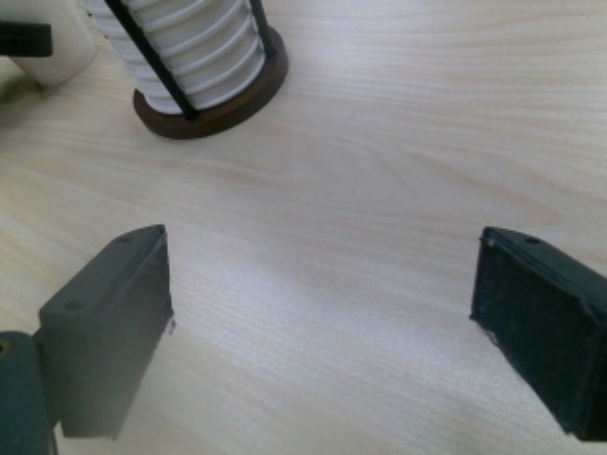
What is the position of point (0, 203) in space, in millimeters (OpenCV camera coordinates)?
(-201, -16, 273)

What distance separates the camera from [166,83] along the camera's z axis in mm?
230

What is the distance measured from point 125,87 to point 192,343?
222mm

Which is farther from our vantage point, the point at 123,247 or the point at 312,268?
the point at 312,268

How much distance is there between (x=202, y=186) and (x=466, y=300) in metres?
0.145

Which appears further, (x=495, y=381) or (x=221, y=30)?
(x=221, y=30)

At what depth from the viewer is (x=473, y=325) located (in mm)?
157

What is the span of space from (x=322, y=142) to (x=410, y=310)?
0.104m

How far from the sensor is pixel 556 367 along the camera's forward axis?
7.7 cm

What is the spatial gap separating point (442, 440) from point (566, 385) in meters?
0.077

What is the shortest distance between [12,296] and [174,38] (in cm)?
16.3

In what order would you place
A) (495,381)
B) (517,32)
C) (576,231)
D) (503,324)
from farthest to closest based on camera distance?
(517,32) > (576,231) > (495,381) > (503,324)

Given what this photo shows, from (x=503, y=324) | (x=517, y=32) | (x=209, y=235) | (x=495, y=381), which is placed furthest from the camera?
(x=517, y=32)

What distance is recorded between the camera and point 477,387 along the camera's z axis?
146 mm

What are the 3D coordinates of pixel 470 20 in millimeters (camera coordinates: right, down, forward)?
(97, -121, 253)

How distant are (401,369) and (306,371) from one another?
0.035 m

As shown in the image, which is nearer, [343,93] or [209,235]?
[209,235]

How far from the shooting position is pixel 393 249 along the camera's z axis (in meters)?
0.183

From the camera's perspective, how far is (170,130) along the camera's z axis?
0.256 meters

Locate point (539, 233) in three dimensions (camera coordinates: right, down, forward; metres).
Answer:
(0.091, 0.002, 0.170)

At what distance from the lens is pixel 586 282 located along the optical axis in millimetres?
73

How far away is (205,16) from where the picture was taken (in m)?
0.216

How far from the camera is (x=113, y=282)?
74 mm
